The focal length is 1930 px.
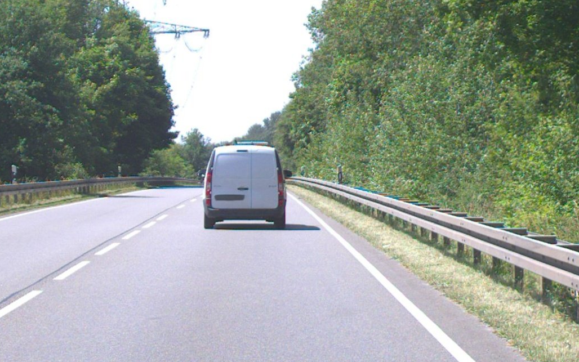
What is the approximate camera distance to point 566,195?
3510 centimetres

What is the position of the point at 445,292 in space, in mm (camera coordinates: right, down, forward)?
(1707, 1216, 21155)

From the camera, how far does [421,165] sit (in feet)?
169

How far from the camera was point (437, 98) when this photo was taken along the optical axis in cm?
5285

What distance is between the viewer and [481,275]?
75.7 feet

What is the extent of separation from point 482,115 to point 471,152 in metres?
2.09

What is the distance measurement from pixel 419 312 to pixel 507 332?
2.31 meters

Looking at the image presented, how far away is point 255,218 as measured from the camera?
132 ft

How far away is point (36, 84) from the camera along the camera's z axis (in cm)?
7995

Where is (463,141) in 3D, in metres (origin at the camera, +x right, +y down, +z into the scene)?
(4.47, -1.01, 49.43)

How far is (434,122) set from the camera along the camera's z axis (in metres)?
50.4

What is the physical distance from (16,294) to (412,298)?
13.9 feet

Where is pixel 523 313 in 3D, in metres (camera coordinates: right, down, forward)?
(2.13, 1.20, 17.55)

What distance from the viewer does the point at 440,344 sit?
1548 centimetres

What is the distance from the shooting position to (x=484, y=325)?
1726cm

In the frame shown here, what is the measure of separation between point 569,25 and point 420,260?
1137 centimetres
